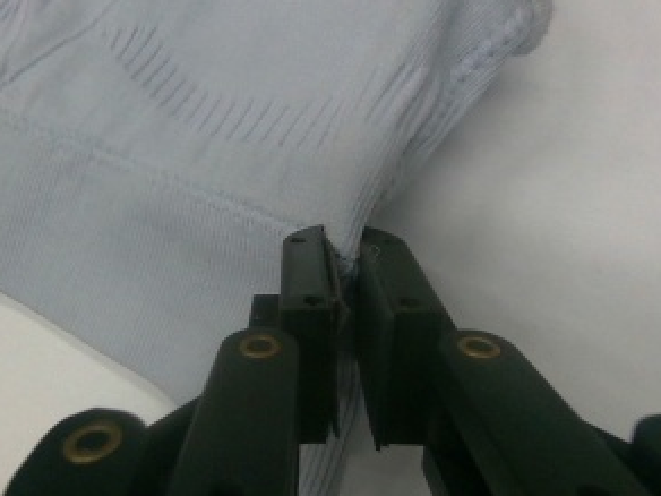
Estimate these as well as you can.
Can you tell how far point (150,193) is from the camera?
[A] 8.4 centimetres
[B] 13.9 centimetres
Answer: B
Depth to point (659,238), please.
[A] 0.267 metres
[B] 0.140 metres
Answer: B
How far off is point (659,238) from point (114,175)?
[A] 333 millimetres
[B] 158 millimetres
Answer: B
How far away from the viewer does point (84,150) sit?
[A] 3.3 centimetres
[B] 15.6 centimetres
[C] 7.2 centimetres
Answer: B
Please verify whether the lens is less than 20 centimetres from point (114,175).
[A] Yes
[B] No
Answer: A
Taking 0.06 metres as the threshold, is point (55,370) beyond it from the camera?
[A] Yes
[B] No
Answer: A
